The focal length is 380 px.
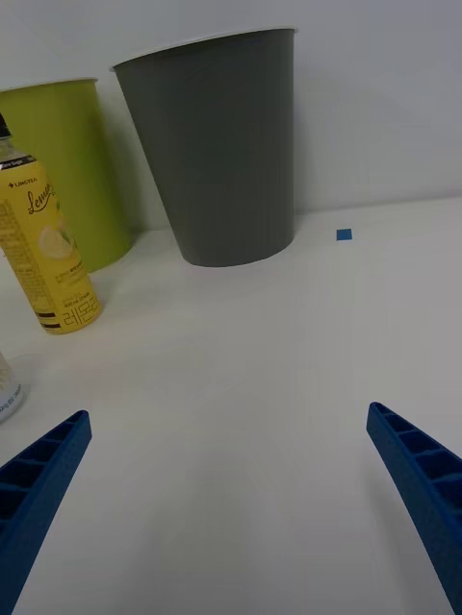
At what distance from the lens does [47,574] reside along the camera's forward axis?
18.6 centimetres

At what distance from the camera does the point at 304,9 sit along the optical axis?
0.46 metres

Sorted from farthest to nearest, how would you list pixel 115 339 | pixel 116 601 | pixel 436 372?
pixel 115 339, pixel 436 372, pixel 116 601

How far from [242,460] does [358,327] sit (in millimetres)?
156

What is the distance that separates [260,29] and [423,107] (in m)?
0.28

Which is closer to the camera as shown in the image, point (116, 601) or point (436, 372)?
point (116, 601)

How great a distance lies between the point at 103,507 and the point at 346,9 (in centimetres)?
57.7

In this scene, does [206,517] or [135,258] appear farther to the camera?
[135,258]

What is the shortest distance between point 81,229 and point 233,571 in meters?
0.45

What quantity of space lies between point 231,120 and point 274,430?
0.30 metres

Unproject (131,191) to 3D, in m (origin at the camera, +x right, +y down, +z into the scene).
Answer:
(-0.162, -0.192, 0.619)

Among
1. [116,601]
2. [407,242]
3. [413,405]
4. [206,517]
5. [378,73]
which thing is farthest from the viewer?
[378,73]

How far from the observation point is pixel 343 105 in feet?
1.67

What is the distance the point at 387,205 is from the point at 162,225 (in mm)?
360

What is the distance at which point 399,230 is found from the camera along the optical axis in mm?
470

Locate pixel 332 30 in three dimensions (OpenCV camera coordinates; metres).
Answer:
(0.128, -0.348, 0.467)

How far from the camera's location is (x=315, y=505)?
193 millimetres

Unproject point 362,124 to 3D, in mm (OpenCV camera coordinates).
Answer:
(183, -255, 518)

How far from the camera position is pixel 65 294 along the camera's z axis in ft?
1.22

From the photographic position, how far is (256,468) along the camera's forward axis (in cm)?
21.8

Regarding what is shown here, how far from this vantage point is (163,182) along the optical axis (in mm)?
439

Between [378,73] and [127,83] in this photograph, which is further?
[378,73]

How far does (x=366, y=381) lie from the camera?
0.858 feet
